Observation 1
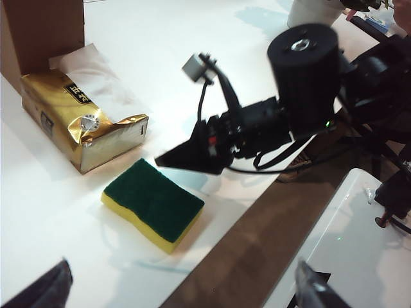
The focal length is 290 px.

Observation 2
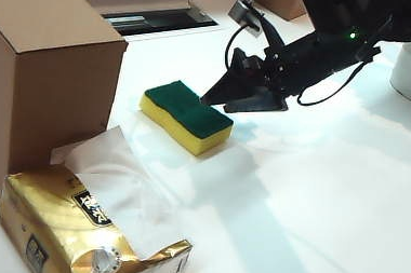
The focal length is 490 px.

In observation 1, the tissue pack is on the left.
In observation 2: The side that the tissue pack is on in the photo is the left.
